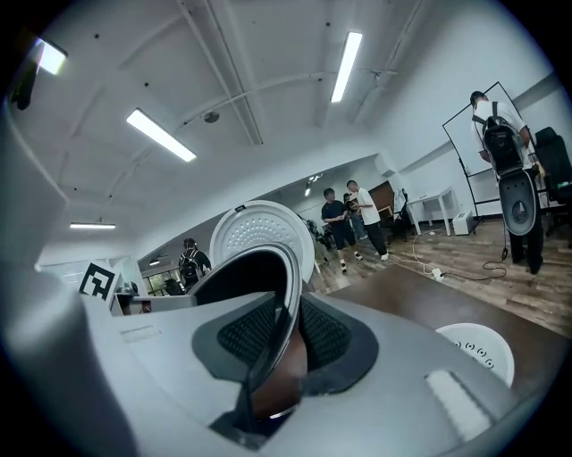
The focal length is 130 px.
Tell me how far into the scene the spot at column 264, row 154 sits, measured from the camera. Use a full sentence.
From where the picture was taken, the spot at column 264, row 154 is about 2.91 meters away.

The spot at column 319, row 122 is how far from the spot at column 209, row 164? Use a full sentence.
The direct distance between the spot at column 209, row 164 and the spot at column 319, row 122 works out to 2.87 meters.

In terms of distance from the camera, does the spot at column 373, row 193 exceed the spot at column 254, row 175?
yes

